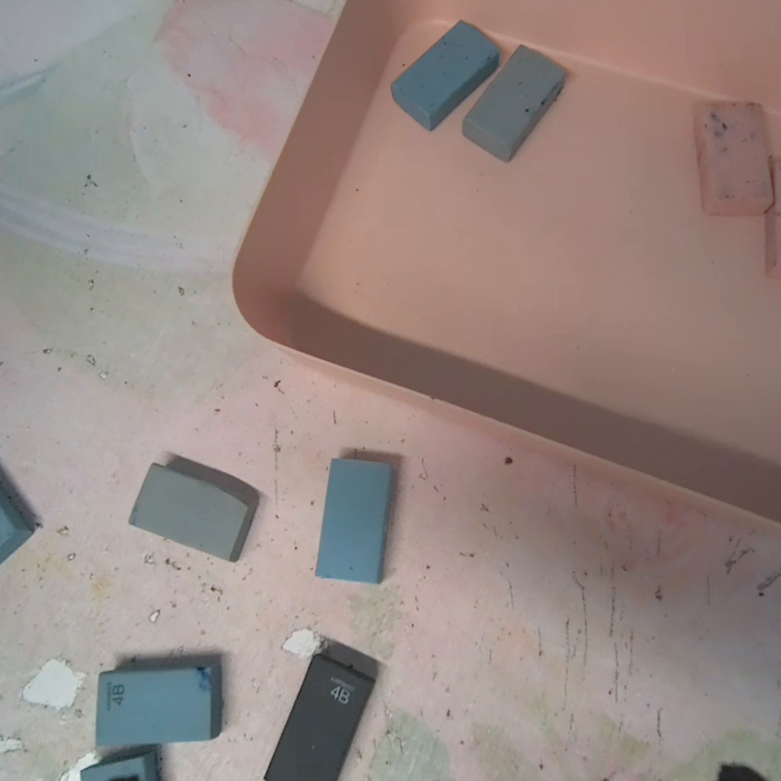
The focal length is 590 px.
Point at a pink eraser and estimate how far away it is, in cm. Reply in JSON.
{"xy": [733, 152], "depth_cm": 25.1}
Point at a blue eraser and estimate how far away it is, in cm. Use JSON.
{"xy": [455, 65], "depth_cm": 26.6}
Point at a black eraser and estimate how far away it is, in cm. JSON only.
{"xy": [322, 724], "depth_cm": 21.7}
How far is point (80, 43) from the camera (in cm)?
29.7
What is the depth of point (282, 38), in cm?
29.0
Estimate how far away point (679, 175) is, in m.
0.259
